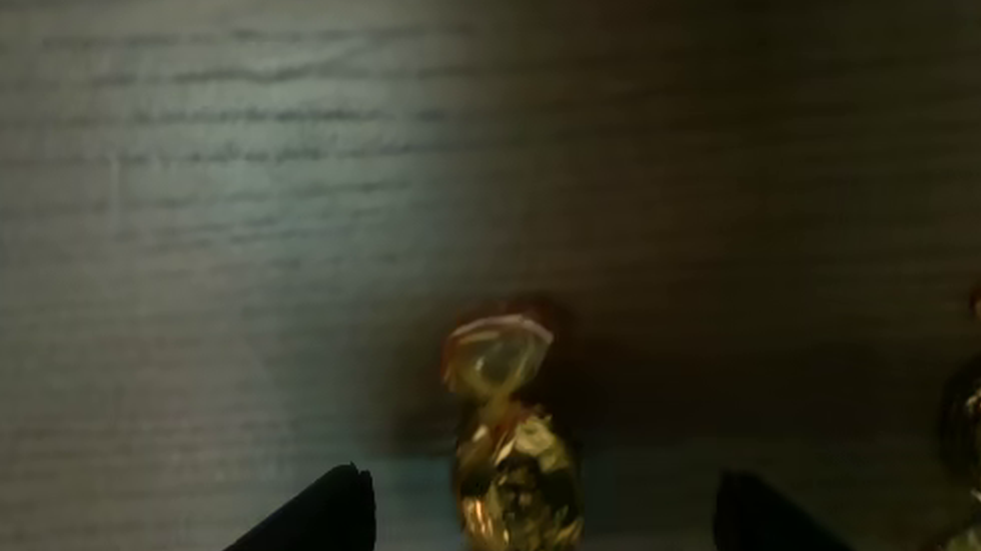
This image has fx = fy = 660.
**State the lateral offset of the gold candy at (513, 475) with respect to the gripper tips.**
Left: 0.6 cm.

